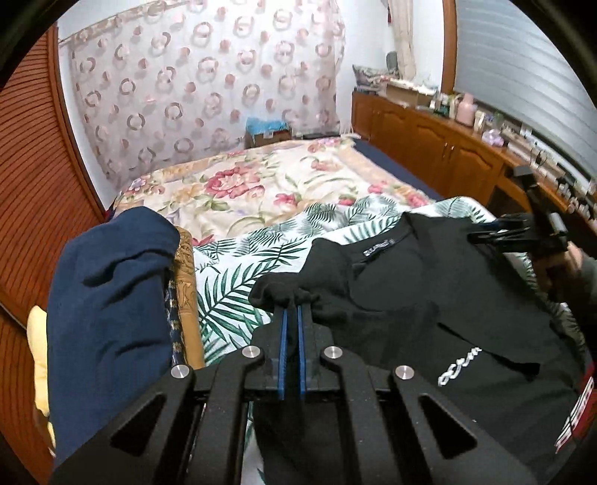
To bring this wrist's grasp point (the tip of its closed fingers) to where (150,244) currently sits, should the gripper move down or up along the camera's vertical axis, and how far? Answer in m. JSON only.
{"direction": "up", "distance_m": 0.040}

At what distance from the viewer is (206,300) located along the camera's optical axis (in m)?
0.232

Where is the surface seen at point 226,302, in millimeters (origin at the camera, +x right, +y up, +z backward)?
(-71, -52, -231)

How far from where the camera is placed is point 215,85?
50.92 inches

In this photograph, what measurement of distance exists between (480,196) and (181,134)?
2.063 meters

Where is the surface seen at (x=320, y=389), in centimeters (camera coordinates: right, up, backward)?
(0.9, -4.5, -6.6)

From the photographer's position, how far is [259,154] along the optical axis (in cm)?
109.4

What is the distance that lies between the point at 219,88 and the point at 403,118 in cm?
135.3

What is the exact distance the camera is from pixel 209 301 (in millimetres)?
232

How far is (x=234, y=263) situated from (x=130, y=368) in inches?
6.84

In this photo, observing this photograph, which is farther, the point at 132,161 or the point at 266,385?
the point at 132,161

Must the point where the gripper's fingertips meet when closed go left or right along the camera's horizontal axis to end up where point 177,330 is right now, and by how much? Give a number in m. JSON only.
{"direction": "left", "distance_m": 0.085}

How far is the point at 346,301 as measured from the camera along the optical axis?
0.197 metres

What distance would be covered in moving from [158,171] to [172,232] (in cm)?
111.8

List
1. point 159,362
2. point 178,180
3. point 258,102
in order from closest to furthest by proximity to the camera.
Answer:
point 159,362 → point 178,180 → point 258,102

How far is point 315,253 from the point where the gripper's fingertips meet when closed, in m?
0.101

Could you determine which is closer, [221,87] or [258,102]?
[221,87]

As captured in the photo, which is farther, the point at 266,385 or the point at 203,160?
the point at 203,160

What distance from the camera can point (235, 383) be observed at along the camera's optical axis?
6.2 cm

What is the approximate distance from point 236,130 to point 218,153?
238 millimetres

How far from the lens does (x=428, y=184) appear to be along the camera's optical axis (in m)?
1.362

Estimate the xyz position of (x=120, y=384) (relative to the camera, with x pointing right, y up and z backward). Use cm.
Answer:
(-11.1, -8.4, -9.8)

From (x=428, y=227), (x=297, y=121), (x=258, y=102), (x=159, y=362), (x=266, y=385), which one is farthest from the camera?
(x=297, y=121)

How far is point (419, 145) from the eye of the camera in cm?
129.6

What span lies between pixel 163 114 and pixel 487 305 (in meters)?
1.928

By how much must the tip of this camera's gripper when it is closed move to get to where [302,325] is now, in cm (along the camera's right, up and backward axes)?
(0.4, 0.1, 2.9)

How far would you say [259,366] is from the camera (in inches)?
2.96
